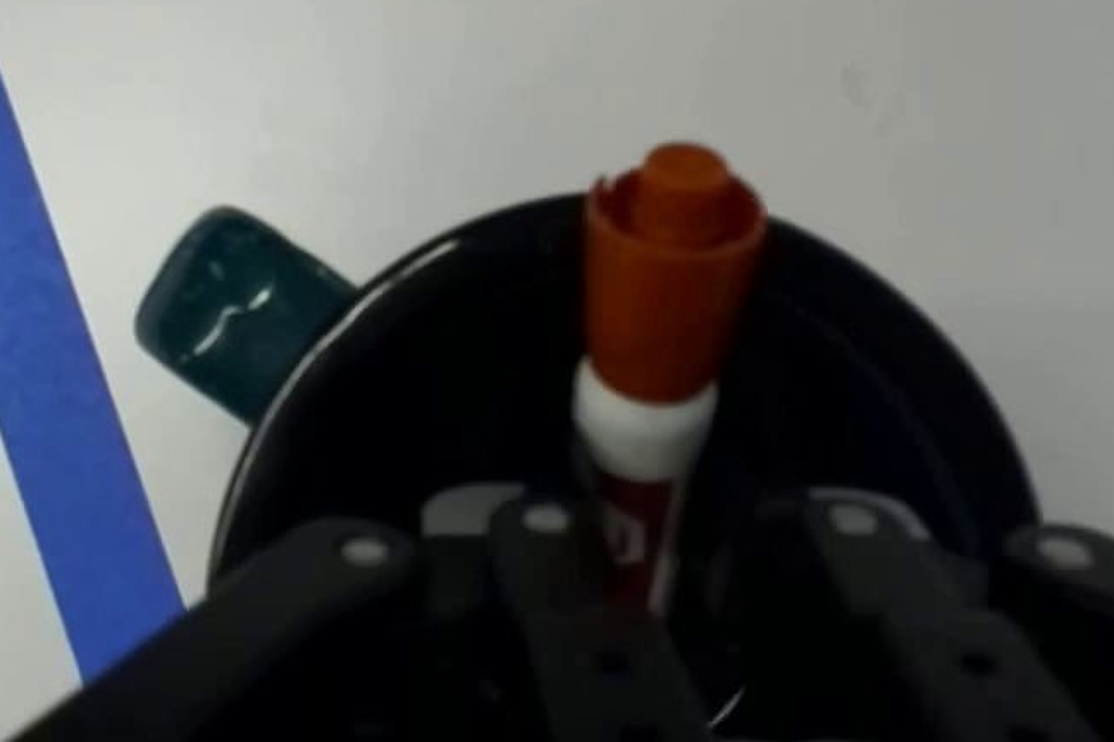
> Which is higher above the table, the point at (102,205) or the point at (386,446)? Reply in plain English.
It's the point at (386,446).
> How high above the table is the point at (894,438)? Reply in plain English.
Its height is 0.090 m.
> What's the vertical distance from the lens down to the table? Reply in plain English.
It's 0.255 m up.
